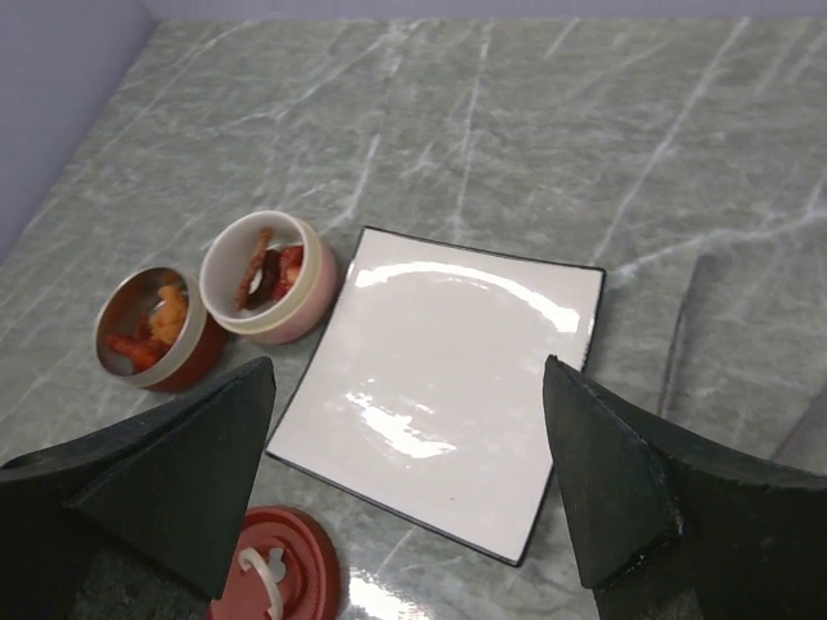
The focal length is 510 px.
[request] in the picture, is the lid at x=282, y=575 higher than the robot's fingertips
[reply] No.
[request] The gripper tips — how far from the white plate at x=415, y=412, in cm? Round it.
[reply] 25 centimeters from the fingertips.
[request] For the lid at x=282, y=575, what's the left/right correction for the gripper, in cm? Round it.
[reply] Around 10 centimeters to the left.
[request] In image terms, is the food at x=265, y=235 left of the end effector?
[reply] Yes
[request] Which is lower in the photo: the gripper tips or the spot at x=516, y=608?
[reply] In the photo, the spot at x=516, y=608 appears lower than the gripper tips.
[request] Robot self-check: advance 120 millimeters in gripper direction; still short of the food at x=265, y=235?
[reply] Yes
